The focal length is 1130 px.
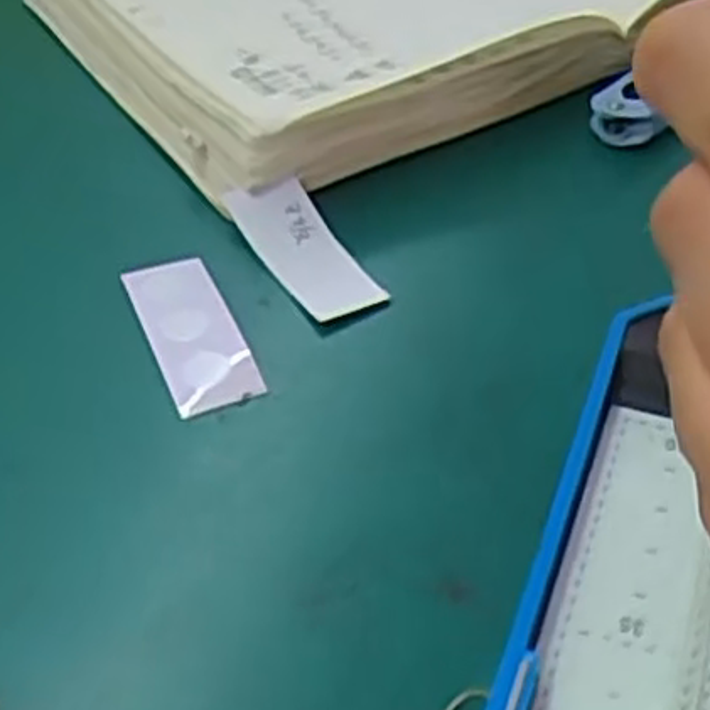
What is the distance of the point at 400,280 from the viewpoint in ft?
0.863

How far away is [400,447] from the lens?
0.228 m

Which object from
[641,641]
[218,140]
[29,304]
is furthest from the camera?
[29,304]

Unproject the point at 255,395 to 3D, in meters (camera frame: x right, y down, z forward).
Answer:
(-0.020, 0.009, 0.236)

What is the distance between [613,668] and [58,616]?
0.099m

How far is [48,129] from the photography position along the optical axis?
0.335 metres

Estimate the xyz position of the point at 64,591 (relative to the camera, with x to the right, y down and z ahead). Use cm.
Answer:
(-5.3, 4.3, 21.1)

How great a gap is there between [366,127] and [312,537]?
113 millimetres

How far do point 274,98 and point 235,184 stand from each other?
0.022 metres

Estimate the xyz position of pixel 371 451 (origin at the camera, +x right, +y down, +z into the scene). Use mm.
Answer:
(4, 19, 227)

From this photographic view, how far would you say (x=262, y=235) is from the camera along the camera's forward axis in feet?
0.884

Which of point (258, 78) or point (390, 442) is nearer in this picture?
point (390, 442)

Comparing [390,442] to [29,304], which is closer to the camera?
[390,442]

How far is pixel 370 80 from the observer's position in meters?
0.279

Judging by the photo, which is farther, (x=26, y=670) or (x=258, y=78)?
(x=258, y=78)

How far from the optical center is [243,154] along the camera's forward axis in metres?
0.271

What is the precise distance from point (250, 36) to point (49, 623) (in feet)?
0.522

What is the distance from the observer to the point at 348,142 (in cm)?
27.9

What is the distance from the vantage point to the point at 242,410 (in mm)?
234

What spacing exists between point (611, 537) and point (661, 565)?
1.1 centimetres

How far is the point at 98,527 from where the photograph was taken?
0.220 m

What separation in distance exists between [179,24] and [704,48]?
18.4 centimetres

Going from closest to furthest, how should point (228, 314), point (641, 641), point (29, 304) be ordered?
point (641, 641) < point (228, 314) < point (29, 304)
